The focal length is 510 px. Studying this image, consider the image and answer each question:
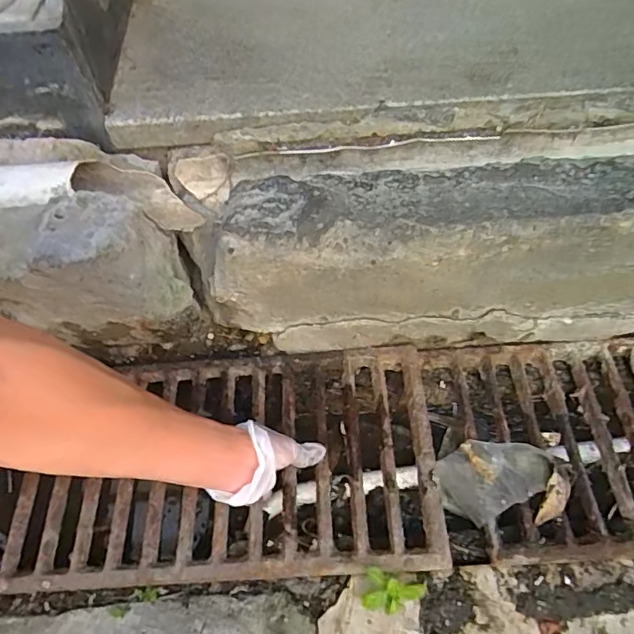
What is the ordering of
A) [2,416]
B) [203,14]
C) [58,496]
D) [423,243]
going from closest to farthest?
1. [2,416]
2. [423,243]
3. [58,496]
4. [203,14]

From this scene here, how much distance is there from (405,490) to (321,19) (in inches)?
22.64

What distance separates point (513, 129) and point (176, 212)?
0.381m

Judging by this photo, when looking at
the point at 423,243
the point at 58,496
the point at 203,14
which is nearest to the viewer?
the point at 423,243

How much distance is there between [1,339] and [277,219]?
26.3cm

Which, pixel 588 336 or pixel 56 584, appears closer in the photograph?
pixel 56 584

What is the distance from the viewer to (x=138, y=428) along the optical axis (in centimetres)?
34.6

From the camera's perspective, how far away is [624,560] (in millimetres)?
476

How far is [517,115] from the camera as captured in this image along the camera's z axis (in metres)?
0.536

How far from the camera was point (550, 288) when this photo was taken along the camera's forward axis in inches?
20.51

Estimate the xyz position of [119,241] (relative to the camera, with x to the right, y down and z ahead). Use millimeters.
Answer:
(-182, -69, 482)

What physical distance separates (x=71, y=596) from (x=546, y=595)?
0.465 meters

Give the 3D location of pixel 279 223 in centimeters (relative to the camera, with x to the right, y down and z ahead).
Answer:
(-3.4, -8.5, 47.3)

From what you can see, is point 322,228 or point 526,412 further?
point 526,412

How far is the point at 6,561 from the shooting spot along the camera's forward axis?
0.520 m

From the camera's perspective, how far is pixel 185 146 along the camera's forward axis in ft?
1.935

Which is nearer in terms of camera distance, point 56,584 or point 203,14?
point 56,584

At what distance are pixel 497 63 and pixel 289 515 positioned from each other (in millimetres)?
529

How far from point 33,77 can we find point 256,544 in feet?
1.695

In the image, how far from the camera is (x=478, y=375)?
0.608 m

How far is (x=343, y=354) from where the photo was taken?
613mm

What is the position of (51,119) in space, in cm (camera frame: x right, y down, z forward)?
(-28.2, -21.0, 56.5)

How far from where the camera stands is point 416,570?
0.471 m
